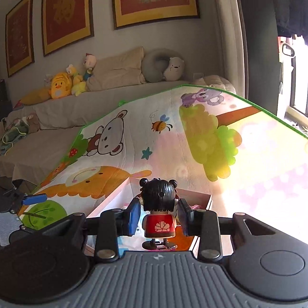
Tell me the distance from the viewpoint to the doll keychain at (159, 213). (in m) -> 0.122 m
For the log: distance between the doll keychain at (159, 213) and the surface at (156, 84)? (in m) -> 1.179 m
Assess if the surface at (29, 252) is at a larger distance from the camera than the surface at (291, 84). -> no
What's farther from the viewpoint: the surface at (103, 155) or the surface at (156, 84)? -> the surface at (156, 84)
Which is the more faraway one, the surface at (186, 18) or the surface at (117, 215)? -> the surface at (186, 18)
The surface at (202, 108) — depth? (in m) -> 0.528 m
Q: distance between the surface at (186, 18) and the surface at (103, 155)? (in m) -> 1.175 m
